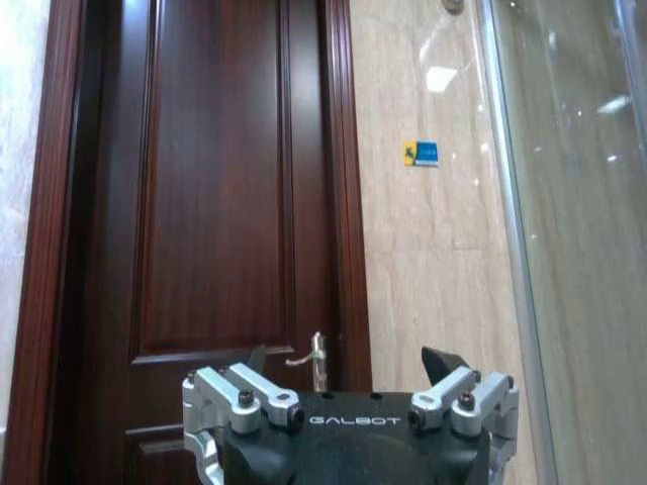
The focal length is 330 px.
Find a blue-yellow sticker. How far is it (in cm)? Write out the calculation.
Pixel: (421, 154)
Edges: (403, 153), (438, 153)
Span in the image = 438 − 403 = 35 px
Physical span ≈ 11.9 cm
Distance from the camera = focal length × physical span / span in the image = 330 × 11.9 / 35 = 112.2 cm
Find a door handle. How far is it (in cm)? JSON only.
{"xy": [317, 356], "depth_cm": 96.2}
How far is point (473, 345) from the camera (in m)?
0.979
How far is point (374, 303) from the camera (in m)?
0.942
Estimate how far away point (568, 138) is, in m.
0.940
